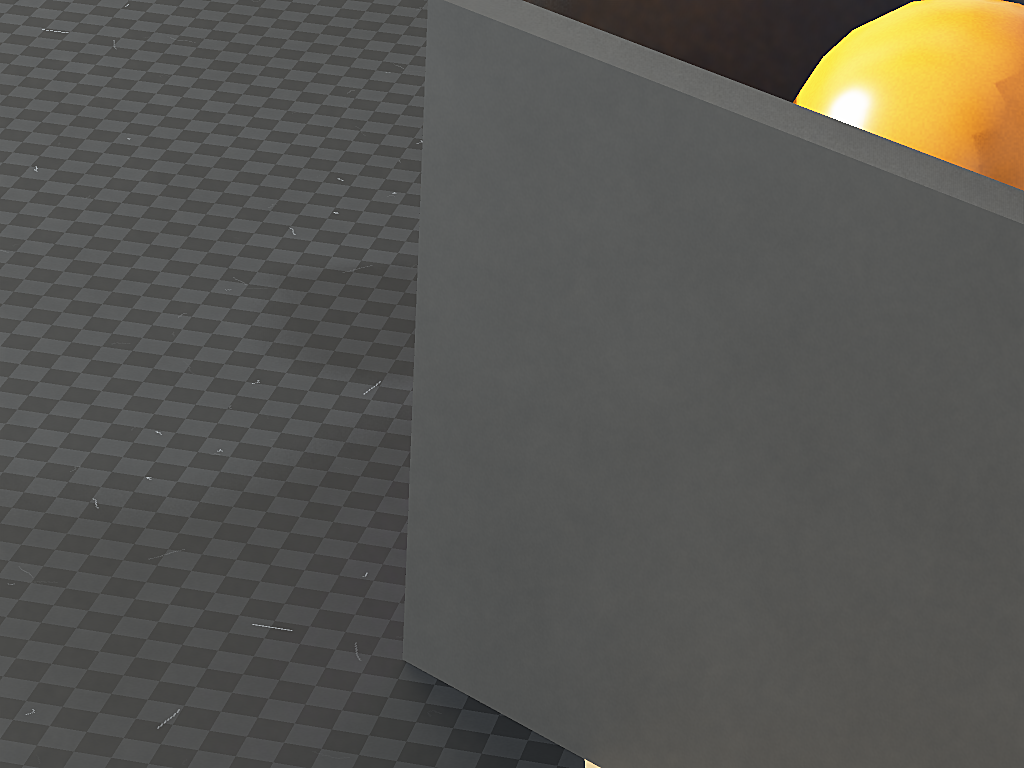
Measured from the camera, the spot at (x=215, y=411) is 39.7 inches away.
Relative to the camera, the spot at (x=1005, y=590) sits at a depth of 29.5 inches.
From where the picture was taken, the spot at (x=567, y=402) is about 32.5 inches away.
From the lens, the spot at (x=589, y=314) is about 32.0 inches away.
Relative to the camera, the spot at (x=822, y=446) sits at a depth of 30.5 inches.
